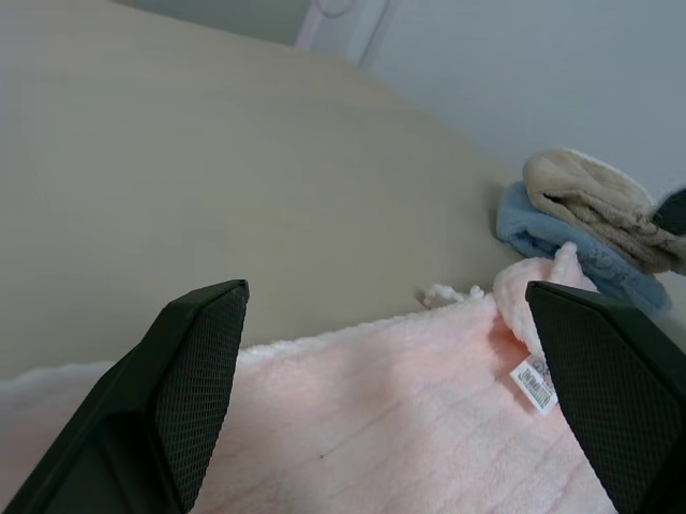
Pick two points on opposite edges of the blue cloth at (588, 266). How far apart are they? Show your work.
Actual size ≈ 15.7 cm
Edge pixels: (501, 203), (656, 315)
Size in the image = √((656 - 501)² + (315 - 203)²) = 191 px
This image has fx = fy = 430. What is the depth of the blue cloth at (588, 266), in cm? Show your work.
Distance = focal length · actual size / size in the image = 430 · 15.7 / 191 = 35.3 cm
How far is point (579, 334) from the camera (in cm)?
8.2
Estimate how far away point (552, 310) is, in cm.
9.3
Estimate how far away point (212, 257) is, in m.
0.20
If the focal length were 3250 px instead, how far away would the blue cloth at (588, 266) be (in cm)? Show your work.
Distance = focal length · actual size / size in the image = 3250 · 15.7 / 191 = 267.1 cm
